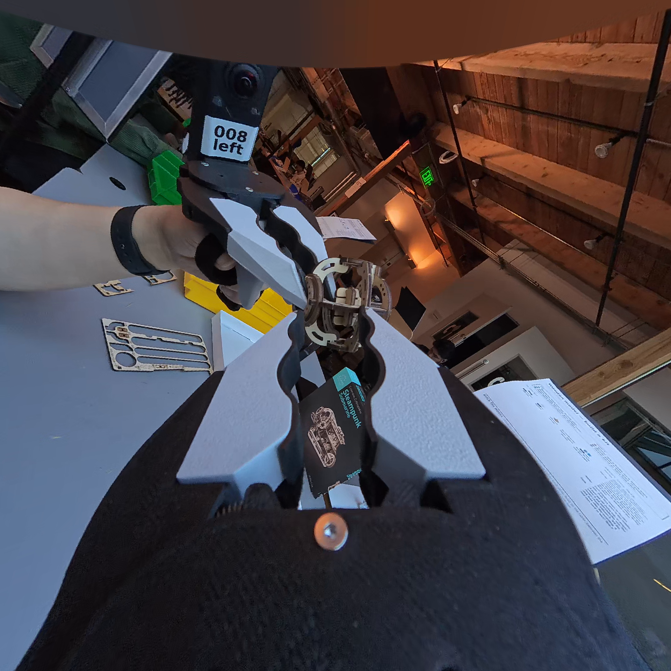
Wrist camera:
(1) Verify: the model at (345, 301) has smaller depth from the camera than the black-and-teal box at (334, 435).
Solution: Yes.
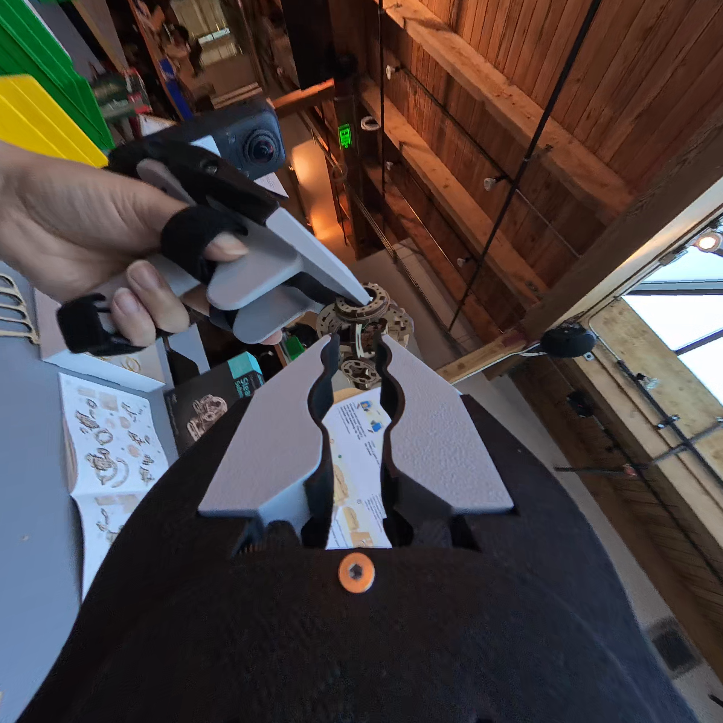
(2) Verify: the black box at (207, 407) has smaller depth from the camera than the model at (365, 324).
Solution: No.
